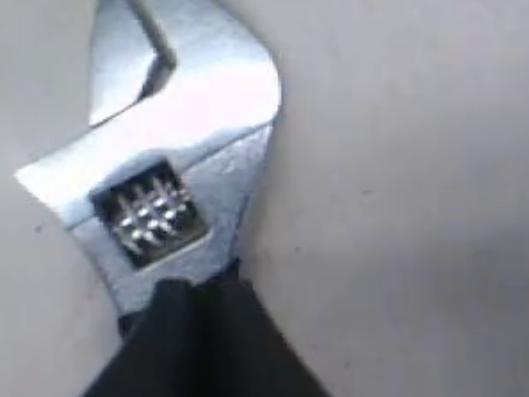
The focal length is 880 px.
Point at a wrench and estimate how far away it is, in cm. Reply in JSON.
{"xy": [164, 145], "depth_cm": 15.5}
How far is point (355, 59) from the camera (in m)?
0.160
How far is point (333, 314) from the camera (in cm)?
16.1
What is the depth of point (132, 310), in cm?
15.5
